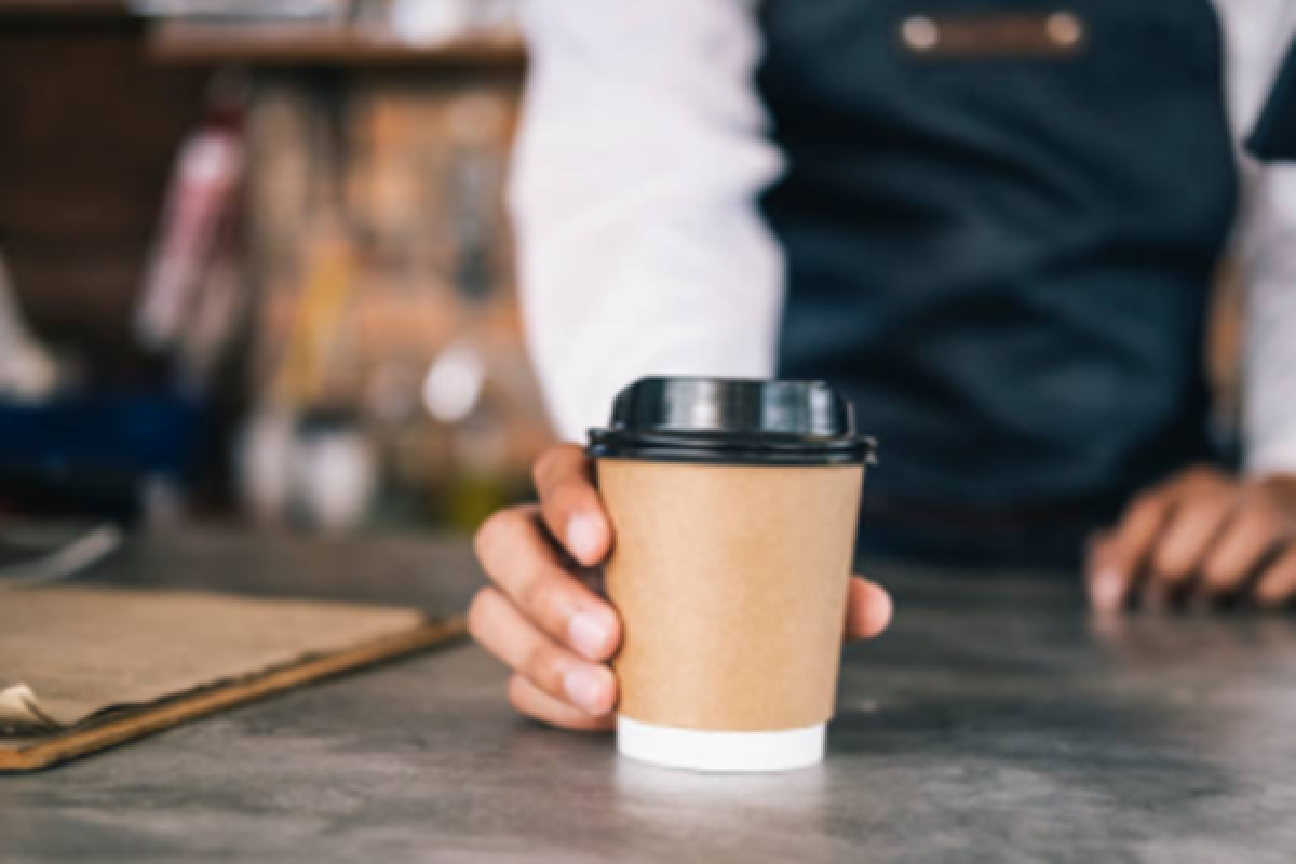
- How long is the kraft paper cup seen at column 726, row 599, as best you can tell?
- ~4.6 inches
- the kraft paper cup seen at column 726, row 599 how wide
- ~2.8 inches
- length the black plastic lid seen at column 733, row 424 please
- ~3.3 inches
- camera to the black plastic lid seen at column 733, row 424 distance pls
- ~25.1 inches
